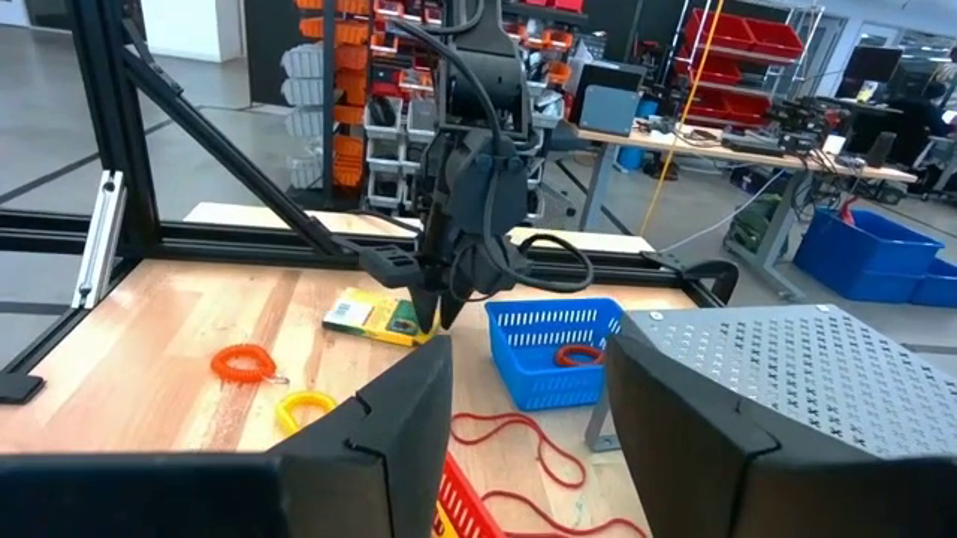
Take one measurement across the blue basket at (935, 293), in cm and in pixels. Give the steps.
True size ≈ 25.9 cm
Opposite edges: (933, 306), (936, 259)
Apparent size = √((936 - 933)² + (306 - 259)²) = 47 px
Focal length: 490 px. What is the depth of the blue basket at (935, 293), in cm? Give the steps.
Distance = focal length × true size / apparent size = 490 × 25.9 / 47 = 270.0 cm
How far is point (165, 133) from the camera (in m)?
3.39
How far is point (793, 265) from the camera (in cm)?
302.3
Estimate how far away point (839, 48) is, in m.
4.05
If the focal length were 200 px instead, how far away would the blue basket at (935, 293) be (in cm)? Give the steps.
Distance = focal length × true size / apparent size = 200 × 25.9 / 47 = 110.2 cm
